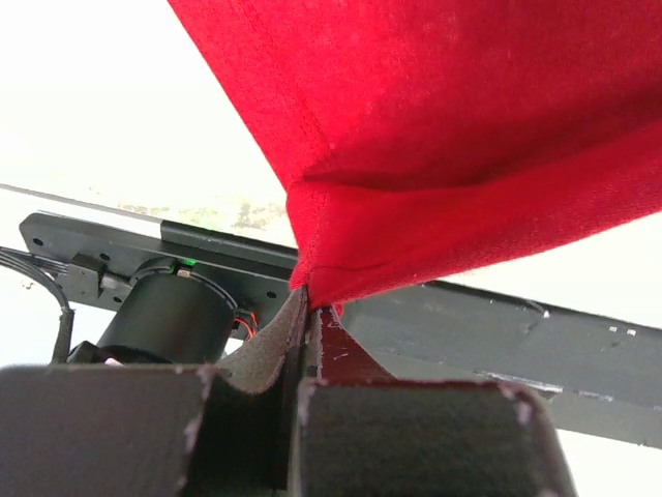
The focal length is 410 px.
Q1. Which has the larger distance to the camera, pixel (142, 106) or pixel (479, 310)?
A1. Pixel (479, 310)

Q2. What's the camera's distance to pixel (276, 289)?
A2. Approximately 9.4 inches

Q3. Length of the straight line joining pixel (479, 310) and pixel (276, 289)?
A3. Approximately 4.7 inches

